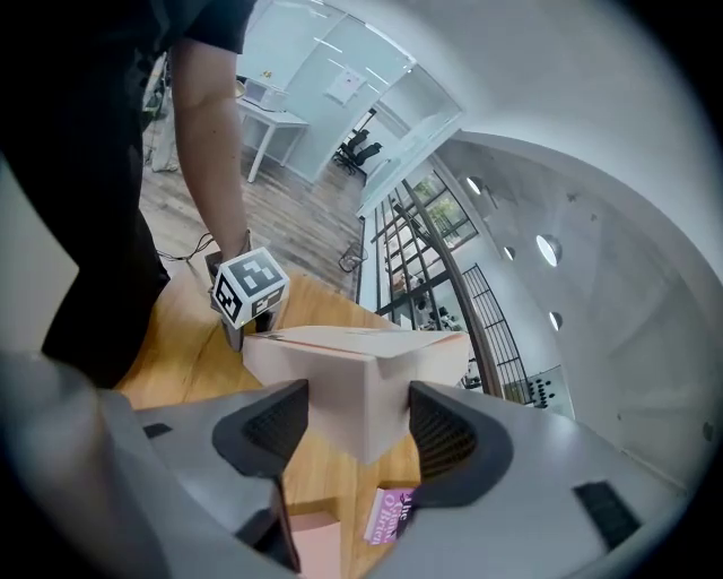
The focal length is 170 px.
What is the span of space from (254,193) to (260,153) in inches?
17.68

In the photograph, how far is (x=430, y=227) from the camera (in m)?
1.44

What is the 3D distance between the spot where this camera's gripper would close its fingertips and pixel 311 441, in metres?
0.33

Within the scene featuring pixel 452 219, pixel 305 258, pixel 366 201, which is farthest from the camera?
pixel 452 219

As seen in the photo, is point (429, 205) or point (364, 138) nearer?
point (364, 138)

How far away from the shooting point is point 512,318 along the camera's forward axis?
187.95 inches

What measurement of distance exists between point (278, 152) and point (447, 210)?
599.6 centimetres

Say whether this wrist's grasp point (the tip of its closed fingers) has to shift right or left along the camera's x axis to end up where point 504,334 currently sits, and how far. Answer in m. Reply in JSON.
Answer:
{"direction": "right", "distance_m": 5.075}

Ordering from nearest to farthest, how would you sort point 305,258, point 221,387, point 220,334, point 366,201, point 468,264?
1. point 221,387
2. point 220,334
3. point 305,258
4. point 366,201
5. point 468,264

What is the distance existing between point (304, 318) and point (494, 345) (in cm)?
692.4

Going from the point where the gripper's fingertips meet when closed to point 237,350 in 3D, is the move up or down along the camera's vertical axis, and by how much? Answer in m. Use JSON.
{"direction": "down", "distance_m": 0.044}

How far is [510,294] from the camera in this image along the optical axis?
512.8 centimetres

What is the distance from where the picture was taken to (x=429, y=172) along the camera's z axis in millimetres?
4741

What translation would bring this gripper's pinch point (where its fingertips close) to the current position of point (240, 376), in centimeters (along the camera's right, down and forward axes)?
(-22.4, 9.9, 16.7)

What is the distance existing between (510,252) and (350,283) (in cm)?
594.7

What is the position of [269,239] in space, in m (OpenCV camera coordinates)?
(-0.833, -0.535, 1.428)

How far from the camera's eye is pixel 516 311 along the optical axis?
185.49 inches

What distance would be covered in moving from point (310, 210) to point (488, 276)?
7.30m

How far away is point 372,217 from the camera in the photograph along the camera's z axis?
290.3cm

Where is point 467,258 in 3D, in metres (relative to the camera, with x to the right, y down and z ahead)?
(4.842, -1.746, 6.870)

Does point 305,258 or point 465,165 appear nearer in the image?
point 305,258

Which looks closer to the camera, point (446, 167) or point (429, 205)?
point (446, 167)

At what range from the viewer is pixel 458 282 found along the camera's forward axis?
0.99 metres

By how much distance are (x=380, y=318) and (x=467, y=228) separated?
7.51 m

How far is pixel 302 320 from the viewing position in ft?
1.38

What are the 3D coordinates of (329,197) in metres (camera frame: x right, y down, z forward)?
(-0.498, -1.636, 2.546)

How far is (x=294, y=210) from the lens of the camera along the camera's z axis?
1833mm
